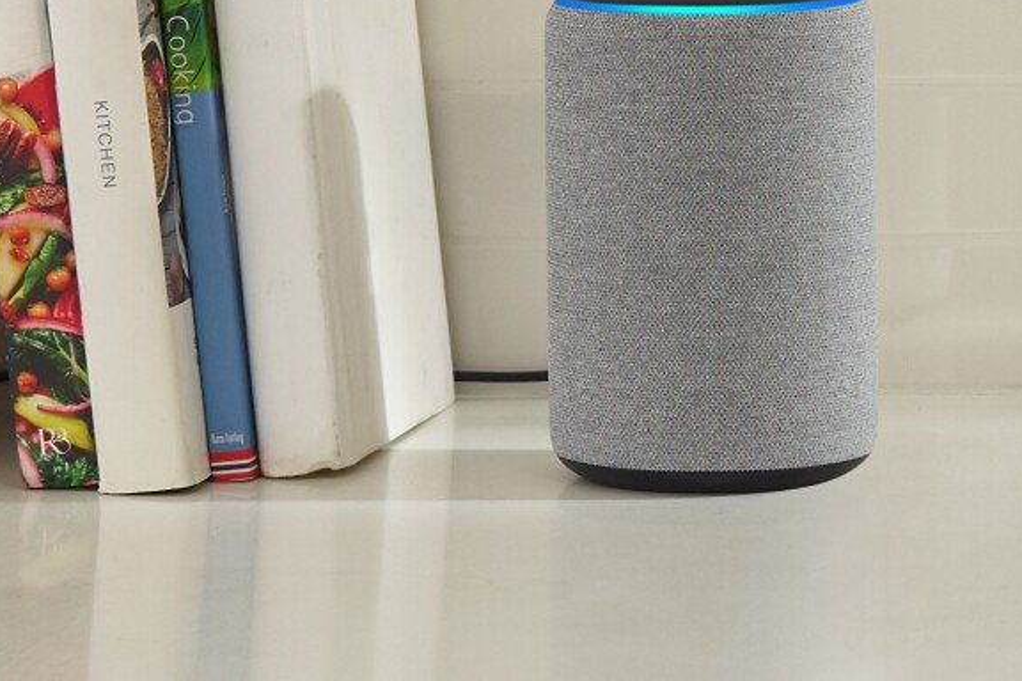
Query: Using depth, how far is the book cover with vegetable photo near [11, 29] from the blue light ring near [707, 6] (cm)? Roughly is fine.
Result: 21 cm
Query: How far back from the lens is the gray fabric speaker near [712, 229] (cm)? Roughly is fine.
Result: 91 cm
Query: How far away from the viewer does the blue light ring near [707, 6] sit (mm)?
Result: 910 mm
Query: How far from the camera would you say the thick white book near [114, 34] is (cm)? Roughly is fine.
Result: 92 cm
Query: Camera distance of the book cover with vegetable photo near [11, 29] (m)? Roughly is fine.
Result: 0.92 m
